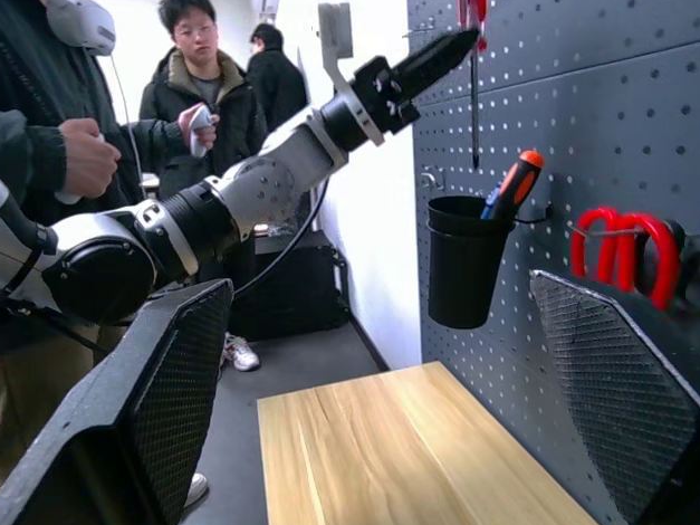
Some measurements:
Operator: between the spot at (539,144) and the spot at (402,447) which is further from camera
Robot: the spot at (402,447)
Operator: What's the depth of the spot at (38,141) in this frame?
Robot: 61.5 cm
Operator: Please tell me the depth of the spot at (523,354) as seen from the camera.
Robot: 49.1 cm
Operator: Tell which is farther away: the spot at (59,63) or the spot at (372,423).
Robot: the spot at (59,63)
Operator: Depth to the spot at (152,479), please.
Robot: 6.2 cm
